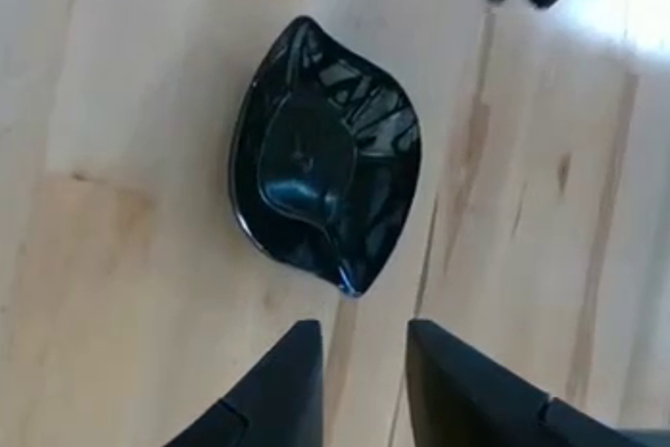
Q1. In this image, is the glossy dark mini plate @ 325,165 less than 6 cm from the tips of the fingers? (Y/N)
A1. N.

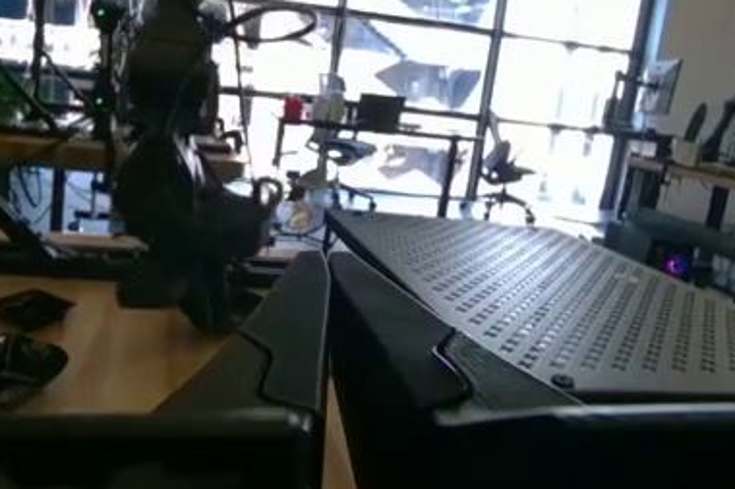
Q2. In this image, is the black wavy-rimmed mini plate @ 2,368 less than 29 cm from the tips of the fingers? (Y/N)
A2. N.

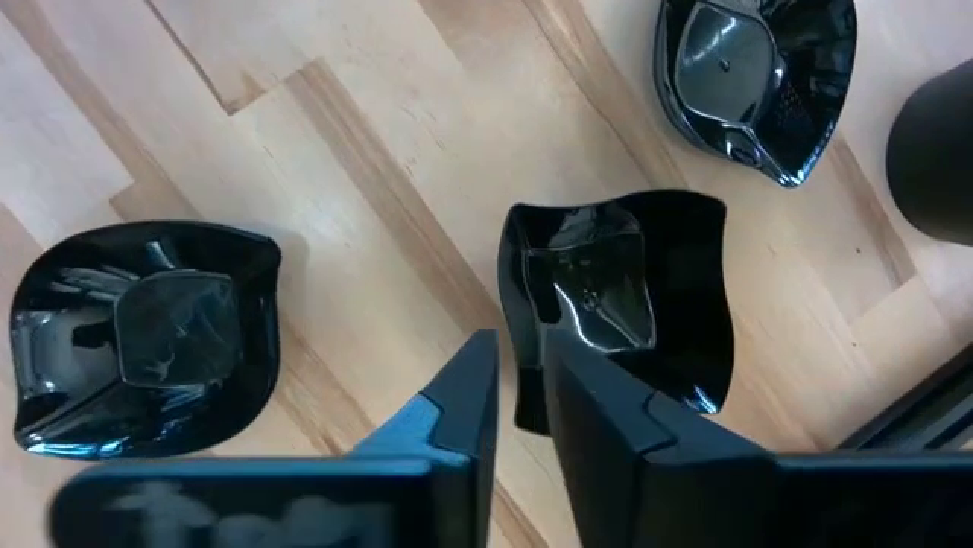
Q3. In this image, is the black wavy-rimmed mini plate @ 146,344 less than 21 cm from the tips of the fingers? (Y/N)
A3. Y.

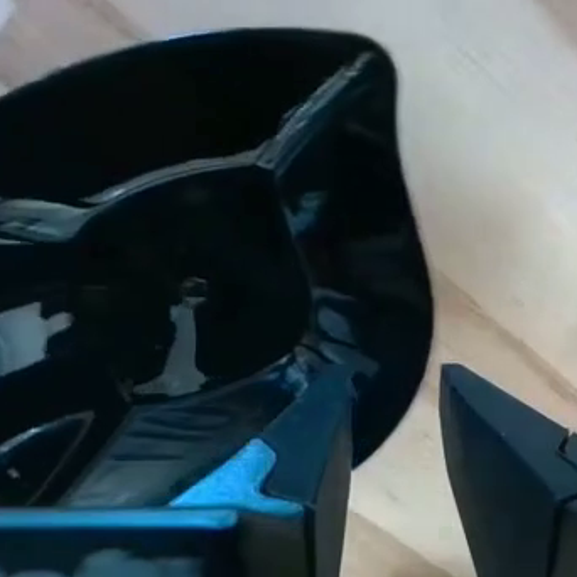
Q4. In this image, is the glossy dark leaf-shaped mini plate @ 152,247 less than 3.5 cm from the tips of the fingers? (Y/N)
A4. N.

